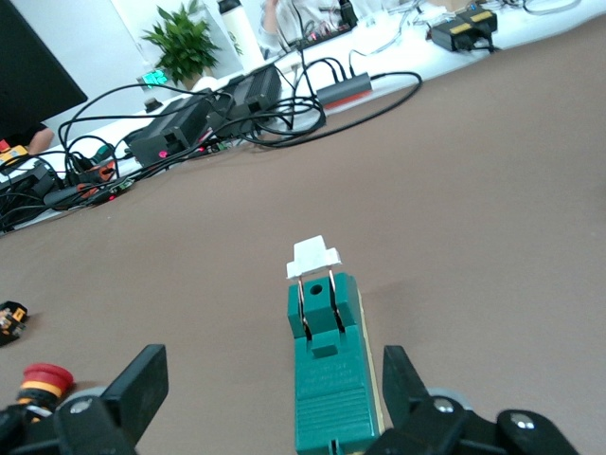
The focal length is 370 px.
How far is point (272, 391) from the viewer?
25.1 cm

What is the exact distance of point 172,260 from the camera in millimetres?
433

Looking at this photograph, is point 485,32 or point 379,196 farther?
point 485,32

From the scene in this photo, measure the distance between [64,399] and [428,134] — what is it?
1.516ft

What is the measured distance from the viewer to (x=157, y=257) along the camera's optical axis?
1.474ft

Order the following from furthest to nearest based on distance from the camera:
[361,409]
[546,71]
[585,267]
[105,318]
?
1. [546,71]
2. [105,318]
3. [585,267]
4. [361,409]

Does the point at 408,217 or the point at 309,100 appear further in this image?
the point at 309,100

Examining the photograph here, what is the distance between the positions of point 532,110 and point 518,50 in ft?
0.635

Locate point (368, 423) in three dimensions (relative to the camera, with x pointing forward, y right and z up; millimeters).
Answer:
(184, 32, -97)

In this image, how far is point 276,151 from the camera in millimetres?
565

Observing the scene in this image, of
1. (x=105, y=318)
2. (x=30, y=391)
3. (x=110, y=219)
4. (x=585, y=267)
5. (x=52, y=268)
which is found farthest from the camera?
(x=110, y=219)

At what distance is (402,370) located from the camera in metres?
0.128

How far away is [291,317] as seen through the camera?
0.234m

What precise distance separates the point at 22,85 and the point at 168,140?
31.2cm

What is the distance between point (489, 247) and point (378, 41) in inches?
28.74

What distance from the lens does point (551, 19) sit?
0.587 m

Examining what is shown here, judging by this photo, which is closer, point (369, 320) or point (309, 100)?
point (369, 320)

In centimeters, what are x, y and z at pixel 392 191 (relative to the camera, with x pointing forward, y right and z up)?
(38.0, 9.0, 4.1)

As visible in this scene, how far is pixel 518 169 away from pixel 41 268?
646mm

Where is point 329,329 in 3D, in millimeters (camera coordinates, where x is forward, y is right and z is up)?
(233, 15, -62)

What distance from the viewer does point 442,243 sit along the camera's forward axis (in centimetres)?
30.0

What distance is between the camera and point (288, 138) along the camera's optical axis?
57.0cm

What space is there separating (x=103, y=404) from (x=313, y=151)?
0.447 meters
